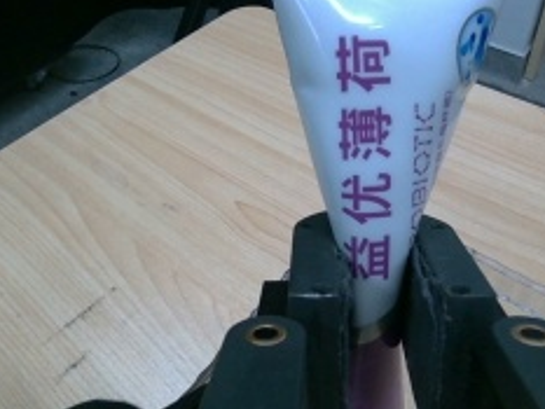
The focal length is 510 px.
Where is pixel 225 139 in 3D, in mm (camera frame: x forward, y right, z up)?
(333, -29, 42)

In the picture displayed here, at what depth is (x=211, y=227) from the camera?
28.3cm

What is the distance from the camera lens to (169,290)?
0.845ft

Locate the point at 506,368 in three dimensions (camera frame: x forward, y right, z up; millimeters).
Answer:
(62, 30, -21)

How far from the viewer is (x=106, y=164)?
32.9cm

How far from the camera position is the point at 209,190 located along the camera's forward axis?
30.3cm

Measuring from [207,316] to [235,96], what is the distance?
17.5cm

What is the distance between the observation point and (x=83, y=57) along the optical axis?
1.567 metres

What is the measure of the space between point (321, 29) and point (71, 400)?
0.212m

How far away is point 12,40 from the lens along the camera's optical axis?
1327mm

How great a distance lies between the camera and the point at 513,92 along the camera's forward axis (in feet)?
4.109

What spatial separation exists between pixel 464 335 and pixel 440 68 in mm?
39

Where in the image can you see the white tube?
(389, 92)

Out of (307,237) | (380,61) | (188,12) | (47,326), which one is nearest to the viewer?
(380,61)

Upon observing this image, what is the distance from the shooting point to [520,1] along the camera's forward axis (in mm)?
1181

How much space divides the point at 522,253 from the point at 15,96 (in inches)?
59.59

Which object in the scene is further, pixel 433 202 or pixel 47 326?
pixel 433 202

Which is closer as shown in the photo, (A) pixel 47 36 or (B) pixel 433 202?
(B) pixel 433 202
